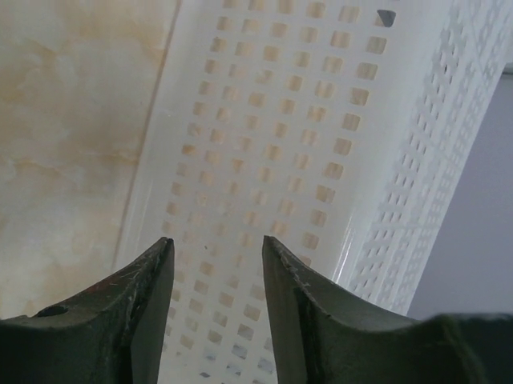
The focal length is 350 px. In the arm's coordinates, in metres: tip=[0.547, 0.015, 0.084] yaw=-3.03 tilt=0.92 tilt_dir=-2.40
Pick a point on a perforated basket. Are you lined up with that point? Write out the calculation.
Perforated basket: at (325, 95)
Spot straight below the gripper: (159, 213)
Gap right in the picture ≈ 0.042 m
Gap up in the picture ≈ 0.060 m
Picture right, in the arm's axes = (cos(yaw), sin(yaw)) = (cos(-3.03), sin(-3.03)) = (-0.994, -0.111)
Picture up, in the arm's axes = (-sin(yaw), cos(yaw)) = (0.111, -0.994)
Move = gap right · picture right + gap up · picture up = 0.042 · (-0.994, -0.111) + 0.060 · (0.111, -0.994) = (-0.035, -0.064) m
Target = tip + move = (0.547, 0.015) + (-0.035, -0.064) = (0.512, -0.049) m
Distance to move = √((-0.035)² + (-0.064)²) = 0.073 m
Lined up (within 0.02 m)? 0.073 ≥ 0.02, so no
